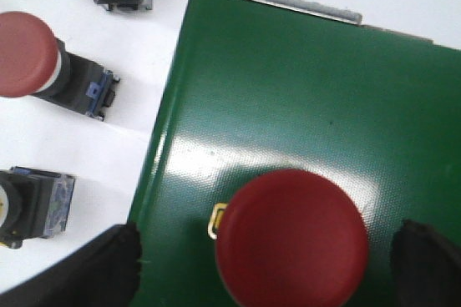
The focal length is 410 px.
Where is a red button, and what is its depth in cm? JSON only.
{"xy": [292, 242], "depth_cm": 13.1}
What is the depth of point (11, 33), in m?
0.177
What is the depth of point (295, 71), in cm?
18.0
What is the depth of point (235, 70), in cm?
18.0
